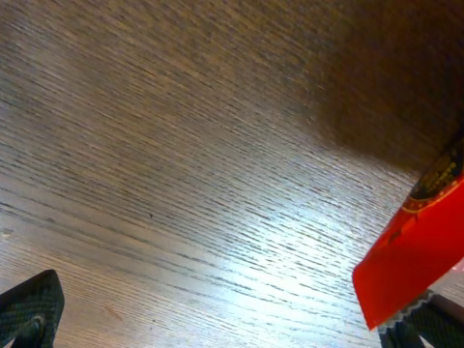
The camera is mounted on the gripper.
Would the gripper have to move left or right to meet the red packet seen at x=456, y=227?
right
